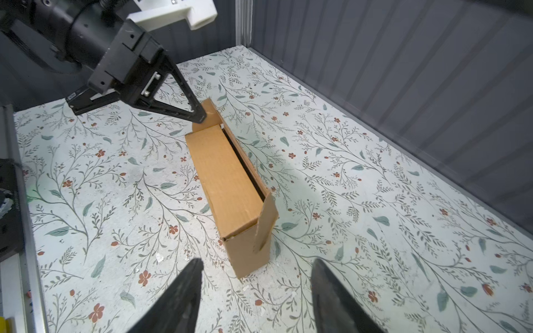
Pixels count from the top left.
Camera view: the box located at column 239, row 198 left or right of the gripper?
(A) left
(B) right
(A)
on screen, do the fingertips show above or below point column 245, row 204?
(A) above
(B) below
(B)
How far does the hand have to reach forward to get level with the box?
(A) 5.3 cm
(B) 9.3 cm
(B)
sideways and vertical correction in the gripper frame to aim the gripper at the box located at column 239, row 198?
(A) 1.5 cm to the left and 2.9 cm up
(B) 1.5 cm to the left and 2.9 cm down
(B)
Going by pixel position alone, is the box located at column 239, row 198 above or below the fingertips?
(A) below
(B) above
(B)
